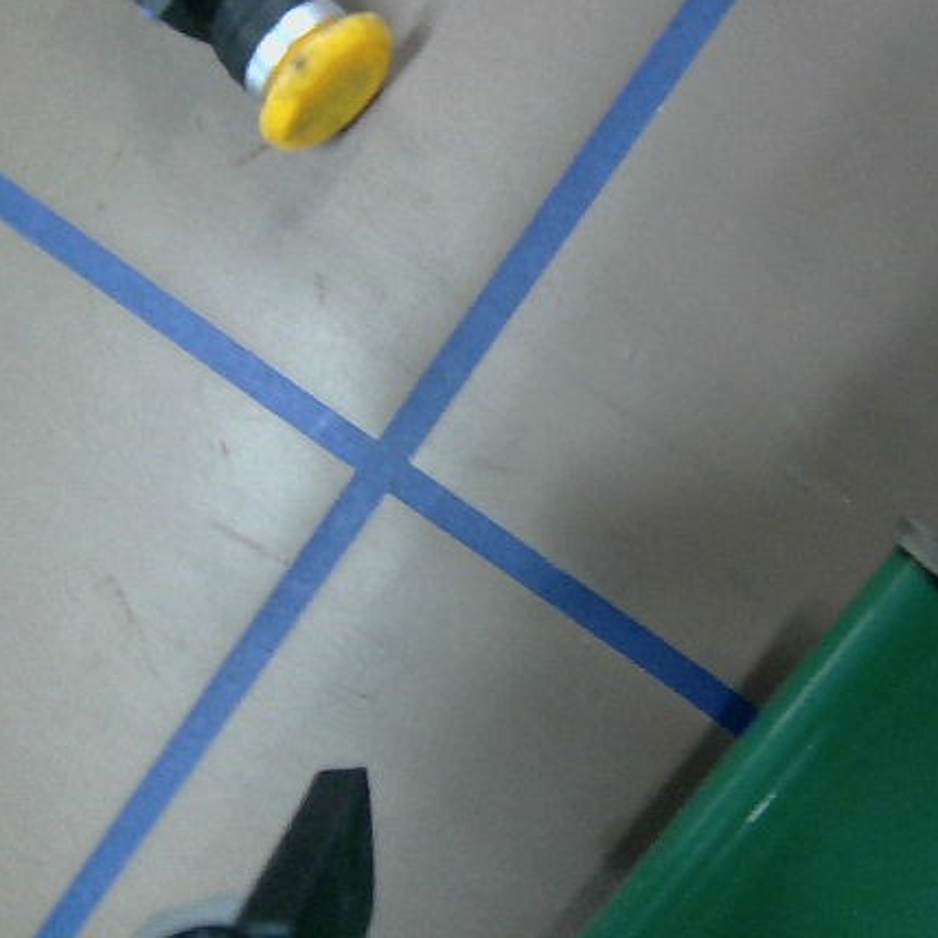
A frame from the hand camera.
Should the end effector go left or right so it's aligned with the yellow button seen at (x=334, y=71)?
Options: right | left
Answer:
left
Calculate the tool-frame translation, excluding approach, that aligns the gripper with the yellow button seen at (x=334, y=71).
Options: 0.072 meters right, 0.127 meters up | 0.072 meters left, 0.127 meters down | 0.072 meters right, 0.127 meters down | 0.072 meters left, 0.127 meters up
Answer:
0.072 meters left, 0.127 meters up
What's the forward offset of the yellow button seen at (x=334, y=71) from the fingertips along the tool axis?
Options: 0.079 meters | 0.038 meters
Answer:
0.079 meters
